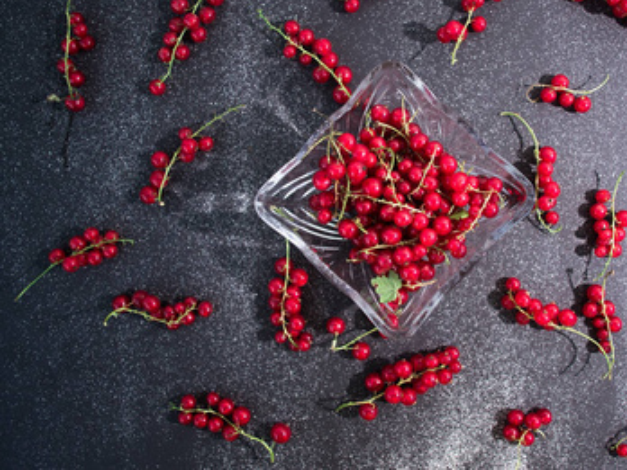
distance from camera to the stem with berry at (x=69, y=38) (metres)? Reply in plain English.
About 0.421 m from the camera.
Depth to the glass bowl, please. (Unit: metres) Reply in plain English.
The camera is 0.407 m from the glass bowl.
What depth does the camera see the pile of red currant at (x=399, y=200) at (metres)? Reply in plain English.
Roughly 0.384 m from the viewpoint.
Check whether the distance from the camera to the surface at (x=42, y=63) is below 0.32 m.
No.
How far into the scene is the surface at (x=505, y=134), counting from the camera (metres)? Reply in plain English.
The camera is 0.432 m from the surface at (x=505, y=134).
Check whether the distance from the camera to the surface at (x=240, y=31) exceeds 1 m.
No.
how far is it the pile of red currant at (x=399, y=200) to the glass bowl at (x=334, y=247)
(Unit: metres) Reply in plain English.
My estimate is 0.047 m.
